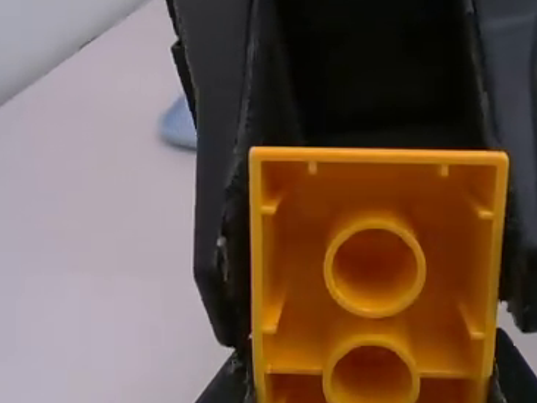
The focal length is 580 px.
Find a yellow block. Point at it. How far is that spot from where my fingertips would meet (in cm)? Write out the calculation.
Where the fingertips would meet: at (341, 371), depth ≈ 9.5 cm
Yellow block: at (376, 245), depth ≈ 8.2 cm
Forward = object depth − fingertip depth = 8.2 − 9.5 = -1.3 cm
Right of the fingertips ≈ 0.5 cm
Down from the fingertips ≈ -2.3 cm
Total distance = √(forward² + right² + down²) = √((-1.3)² + 0.5² + (-2.3)²) = 2.7 cm
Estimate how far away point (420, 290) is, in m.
0.083
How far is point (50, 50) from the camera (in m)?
0.683
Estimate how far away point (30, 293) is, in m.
0.379
